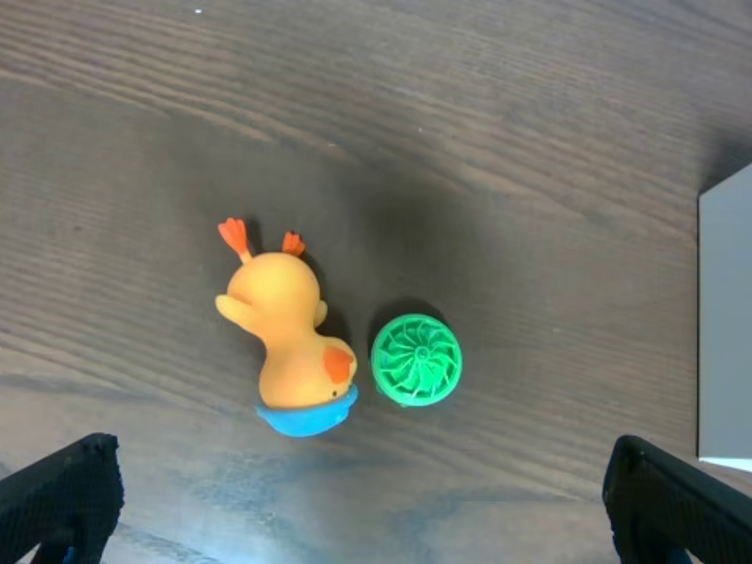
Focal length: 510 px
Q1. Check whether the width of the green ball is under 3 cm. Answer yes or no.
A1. no

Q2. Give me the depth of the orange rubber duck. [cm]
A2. 26.8 cm

